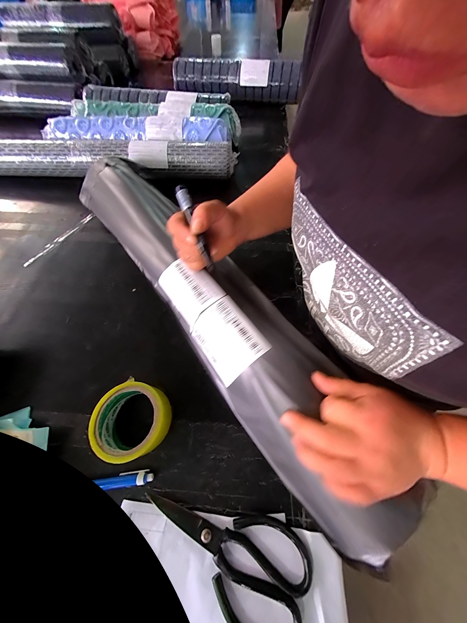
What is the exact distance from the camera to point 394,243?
152mm

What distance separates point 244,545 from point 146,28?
183.8 centimetres

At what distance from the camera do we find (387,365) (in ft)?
0.592

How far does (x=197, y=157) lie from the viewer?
0.524 metres

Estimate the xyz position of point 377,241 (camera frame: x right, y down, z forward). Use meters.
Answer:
(0.113, -0.055, 0.161)

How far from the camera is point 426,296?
0.141 metres

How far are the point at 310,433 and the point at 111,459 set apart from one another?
246mm

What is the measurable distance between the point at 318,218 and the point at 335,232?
0.087 ft

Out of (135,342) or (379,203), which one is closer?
(379,203)

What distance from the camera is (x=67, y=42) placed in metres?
0.688

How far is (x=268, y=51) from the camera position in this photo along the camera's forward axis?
1.181 meters

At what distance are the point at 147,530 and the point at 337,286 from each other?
0.376 m

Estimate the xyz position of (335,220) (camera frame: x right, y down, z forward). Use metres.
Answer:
(0.096, -0.085, 0.194)

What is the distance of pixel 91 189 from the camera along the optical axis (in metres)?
0.463

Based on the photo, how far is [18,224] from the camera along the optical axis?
1.683ft

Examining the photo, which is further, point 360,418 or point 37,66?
point 37,66

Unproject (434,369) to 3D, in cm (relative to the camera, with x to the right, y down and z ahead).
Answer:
(14.6, 4.2, 14.9)

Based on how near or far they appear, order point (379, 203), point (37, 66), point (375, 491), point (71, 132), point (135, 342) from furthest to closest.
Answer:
point (37, 66), point (71, 132), point (135, 342), point (375, 491), point (379, 203)

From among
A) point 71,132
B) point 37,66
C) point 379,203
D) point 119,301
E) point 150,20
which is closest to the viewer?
point 379,203

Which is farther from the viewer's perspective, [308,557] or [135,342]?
[135,342]

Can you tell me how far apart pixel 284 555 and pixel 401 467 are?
0.654 feet

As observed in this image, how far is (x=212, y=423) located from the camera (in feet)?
1.019

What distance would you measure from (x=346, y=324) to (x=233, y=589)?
33.2cm
